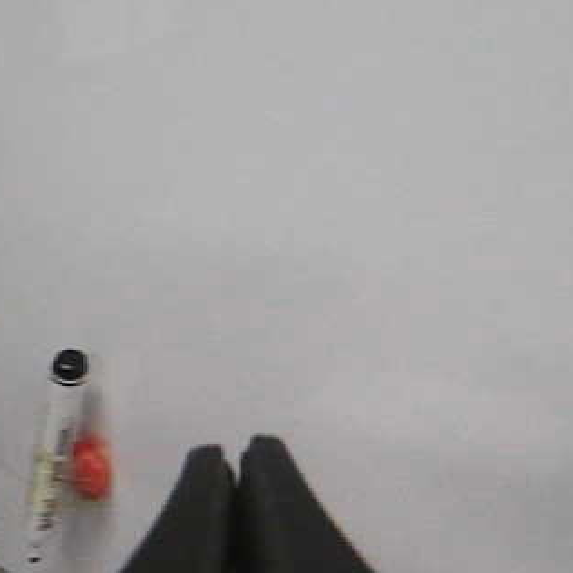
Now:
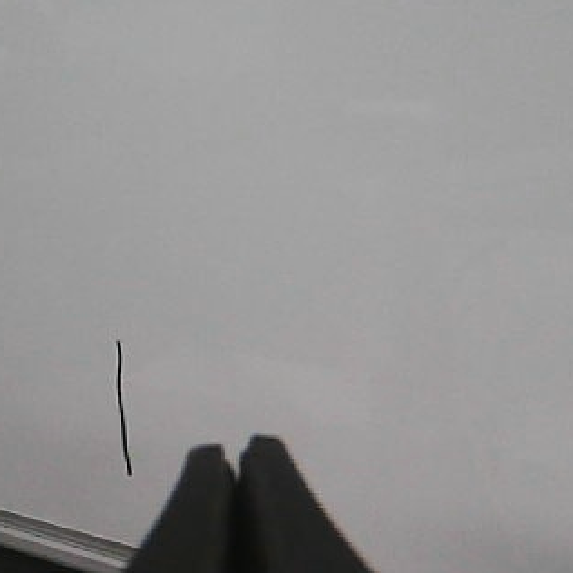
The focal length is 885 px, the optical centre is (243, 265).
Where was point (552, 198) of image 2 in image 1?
out of view
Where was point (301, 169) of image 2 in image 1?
[554, 513]
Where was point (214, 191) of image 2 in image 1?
[433, 493]
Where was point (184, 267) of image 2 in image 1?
[385, 553]
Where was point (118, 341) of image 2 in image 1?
out of view
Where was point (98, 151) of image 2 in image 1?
[292, 403]
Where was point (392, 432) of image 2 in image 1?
out of view
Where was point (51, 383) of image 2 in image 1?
out of view
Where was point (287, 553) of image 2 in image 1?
on the gripper
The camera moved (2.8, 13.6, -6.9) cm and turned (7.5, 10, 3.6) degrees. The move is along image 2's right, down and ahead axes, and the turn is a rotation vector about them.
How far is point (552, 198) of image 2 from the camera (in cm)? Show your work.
Same point in image 1: out of view, so can't triangulate
Estimated depth ≈ 28.6 cm
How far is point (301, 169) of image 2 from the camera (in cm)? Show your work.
Same point in image 1: (554, 513)
Lens distortion: small
With the camera's turn undone = (554, 513) rotated by (-7.5, -10, -3.6) degrees = (417, 613)
Parallax in y = 613 − 169 = 444 px
Pixels from centre = 613 − 265 = 348 px
Depth = (focal length × move down − pixels from centre × move ahead) / parallax = (885 × 13.6 − 348 × (-6.9)) / 444 = (12036 − (-2401.2)) / 444 = 14437.2 / 444 = 32.5 cm
